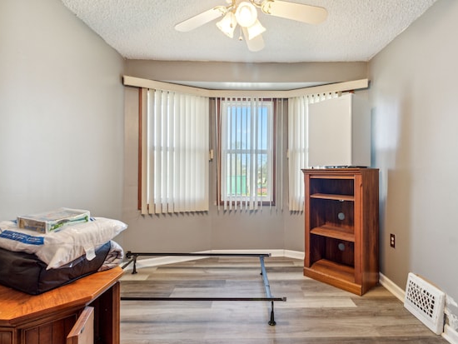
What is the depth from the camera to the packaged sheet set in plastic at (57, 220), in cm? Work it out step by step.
Edges: (17, 227), (90, 213)
Physical span parallel to the image plane ≈ 35.7 cm
Span in pixels = √((90 - 17)² + (227 - 213)²) = 74 px
Focal length ≈ 230 px
Distance = focal length · physical span / span in pixels = 230 · 35.7 / 74 = 111.0 cm
